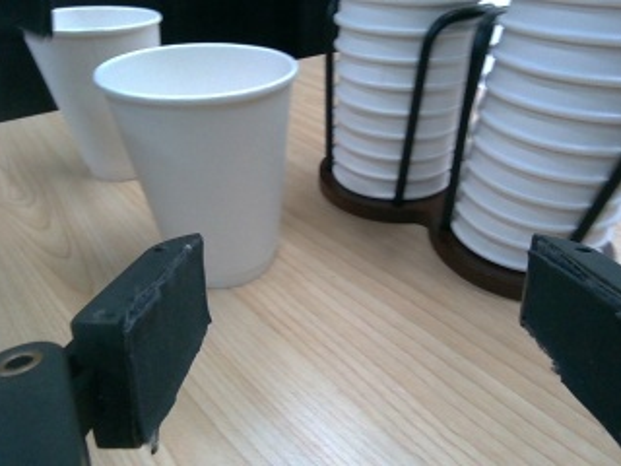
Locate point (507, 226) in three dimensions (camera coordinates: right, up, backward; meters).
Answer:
(0.102, 0.004, -0.213)

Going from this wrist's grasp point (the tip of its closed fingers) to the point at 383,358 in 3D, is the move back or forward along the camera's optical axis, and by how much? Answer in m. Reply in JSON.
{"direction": "forward", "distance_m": 0.083}

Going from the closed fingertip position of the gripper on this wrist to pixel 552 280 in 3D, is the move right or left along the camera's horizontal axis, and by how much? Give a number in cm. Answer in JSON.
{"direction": "right", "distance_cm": 3.4}

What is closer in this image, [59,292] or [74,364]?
[74,364]

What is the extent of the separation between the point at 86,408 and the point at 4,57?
1.198 metres

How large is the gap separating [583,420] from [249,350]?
0.146 m

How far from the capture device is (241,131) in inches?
6.88

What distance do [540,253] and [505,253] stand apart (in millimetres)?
147

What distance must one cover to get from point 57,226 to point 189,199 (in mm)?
141

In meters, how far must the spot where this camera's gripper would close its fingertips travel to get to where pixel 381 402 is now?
0.093

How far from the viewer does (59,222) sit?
283 millimetres

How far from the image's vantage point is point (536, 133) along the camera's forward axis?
0.184m

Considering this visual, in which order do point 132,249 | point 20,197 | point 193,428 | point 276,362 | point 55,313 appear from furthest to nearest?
point 20,197, point 132,249, point 55,313, point 276,362, point 193,428

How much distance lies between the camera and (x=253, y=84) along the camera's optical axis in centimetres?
22.4

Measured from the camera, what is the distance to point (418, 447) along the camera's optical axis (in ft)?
0.528

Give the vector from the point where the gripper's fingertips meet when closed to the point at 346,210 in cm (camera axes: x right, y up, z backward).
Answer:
(1.2, 2.2, -17.9)

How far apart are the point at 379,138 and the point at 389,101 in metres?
0.024

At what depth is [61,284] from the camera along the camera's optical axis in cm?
23.6

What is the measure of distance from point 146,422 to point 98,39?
258 millimetres

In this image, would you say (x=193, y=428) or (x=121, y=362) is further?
(x=193, y=428)

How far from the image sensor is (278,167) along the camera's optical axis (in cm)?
20.6

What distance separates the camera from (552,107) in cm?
17.4

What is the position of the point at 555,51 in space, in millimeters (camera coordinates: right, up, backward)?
(100, 74, -167)

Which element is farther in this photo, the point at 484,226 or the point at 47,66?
the point at 47,66

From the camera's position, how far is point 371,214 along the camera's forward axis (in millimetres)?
282

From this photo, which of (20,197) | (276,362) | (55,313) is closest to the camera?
(276,362)

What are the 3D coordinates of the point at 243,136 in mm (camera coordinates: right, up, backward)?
(-28, 40, -177)
